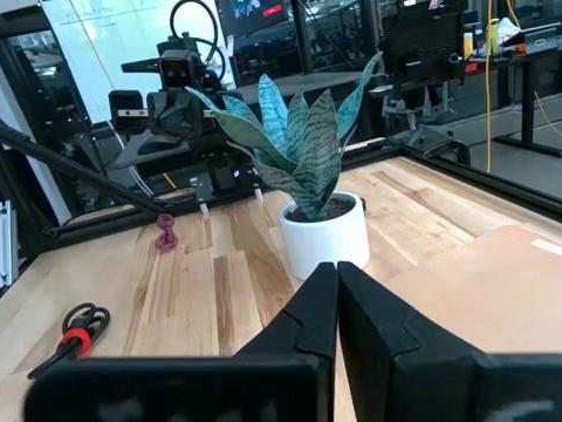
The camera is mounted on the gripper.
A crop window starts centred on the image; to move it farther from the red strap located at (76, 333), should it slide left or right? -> right
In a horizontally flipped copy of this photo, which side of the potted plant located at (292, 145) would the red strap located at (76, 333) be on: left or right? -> right
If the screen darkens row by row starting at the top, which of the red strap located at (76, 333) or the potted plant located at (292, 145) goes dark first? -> the potted plant
